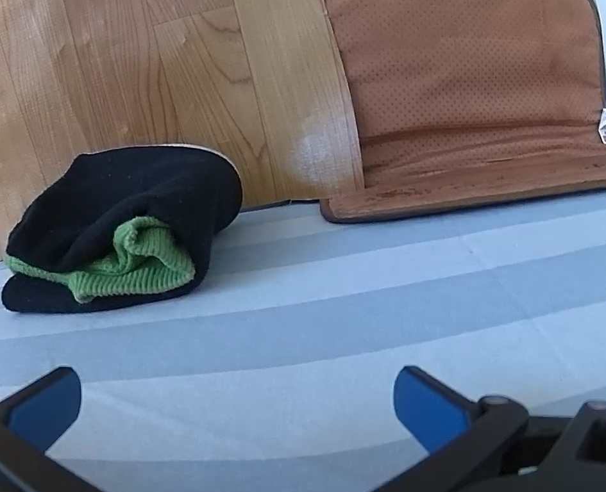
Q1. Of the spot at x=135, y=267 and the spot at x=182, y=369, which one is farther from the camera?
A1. spot at x=135, y=267

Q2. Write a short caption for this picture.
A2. Gripper facing crumpled knitwear and a brown mat

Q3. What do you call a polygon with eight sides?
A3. A polygon with eight sides is called an octagon.

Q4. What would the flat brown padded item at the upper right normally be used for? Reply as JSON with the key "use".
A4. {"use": "covering a surface to protect or cushion it, like a mat"}

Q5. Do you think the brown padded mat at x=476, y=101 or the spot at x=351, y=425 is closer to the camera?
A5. spot at x=351, y=425

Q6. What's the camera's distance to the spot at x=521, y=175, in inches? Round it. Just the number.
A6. 16

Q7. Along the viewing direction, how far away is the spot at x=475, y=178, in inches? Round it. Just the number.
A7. 16

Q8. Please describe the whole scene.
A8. A crumpled dark knit item with a green ribbed part lies on the left, partly on a pale striped cloth and partly on a wood-grain surface. A brown padded mat with dark edging is at the upper right. Two black gripper fingers with blue inner pads reach in from the bottom of the view.

